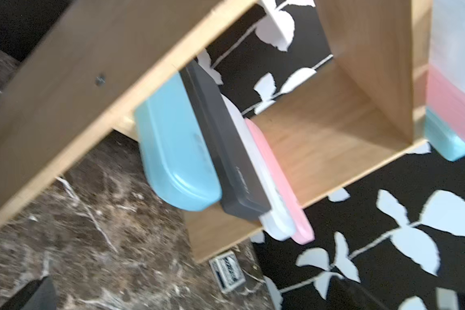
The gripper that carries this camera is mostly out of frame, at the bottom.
Left or right: which way must the jaws travel to line up with the light blue case @ 445,142? Format: JSON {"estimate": "right"}
